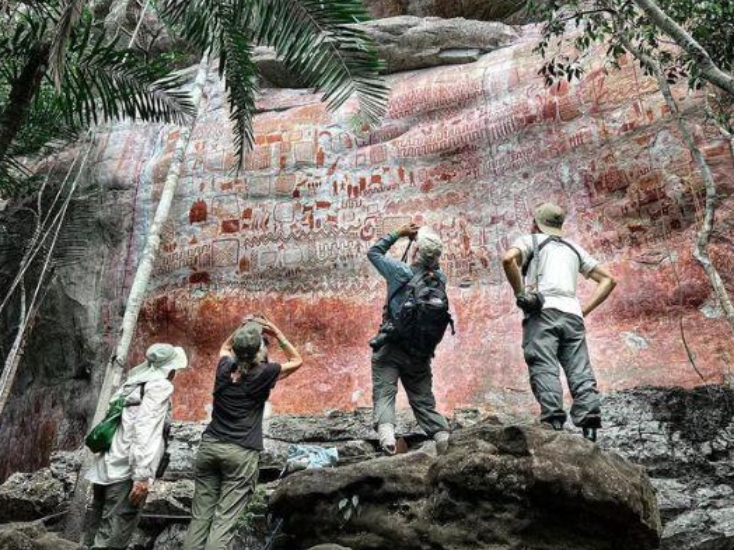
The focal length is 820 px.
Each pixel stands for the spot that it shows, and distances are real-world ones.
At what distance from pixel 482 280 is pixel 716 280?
3926 mm

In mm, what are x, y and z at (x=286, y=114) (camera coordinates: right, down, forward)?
(-1249, -2497, 12769)

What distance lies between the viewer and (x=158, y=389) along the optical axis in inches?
215

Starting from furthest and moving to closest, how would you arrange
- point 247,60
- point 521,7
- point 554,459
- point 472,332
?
point 521,7
point 472,332
point 247,60
point 554,459

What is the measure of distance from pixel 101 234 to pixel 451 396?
223 inches

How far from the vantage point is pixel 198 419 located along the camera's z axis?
10146mm

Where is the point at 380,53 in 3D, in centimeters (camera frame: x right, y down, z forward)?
(21, -352, 1312)

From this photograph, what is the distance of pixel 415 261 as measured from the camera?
5887 mm

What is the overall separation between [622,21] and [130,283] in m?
7.12

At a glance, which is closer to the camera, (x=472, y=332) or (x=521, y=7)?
(x=472, y=332)

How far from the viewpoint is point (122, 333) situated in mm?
7594

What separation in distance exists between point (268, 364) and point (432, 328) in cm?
116

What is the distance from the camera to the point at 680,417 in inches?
304

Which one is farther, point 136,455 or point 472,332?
point 472,332

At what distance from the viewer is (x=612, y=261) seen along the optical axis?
9817 millimetres

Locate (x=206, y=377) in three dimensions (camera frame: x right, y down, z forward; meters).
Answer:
(-2.06, 1.32, 10.58)

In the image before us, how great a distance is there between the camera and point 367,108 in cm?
665

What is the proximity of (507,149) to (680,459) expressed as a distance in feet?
16.9

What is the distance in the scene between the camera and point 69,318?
37.2 feet

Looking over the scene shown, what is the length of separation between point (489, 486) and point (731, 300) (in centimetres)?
546

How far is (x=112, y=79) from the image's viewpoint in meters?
7.48

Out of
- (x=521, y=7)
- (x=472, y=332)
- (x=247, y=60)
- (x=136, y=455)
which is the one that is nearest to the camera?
(x=136, y=455)

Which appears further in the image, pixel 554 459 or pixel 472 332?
pixel 472 332
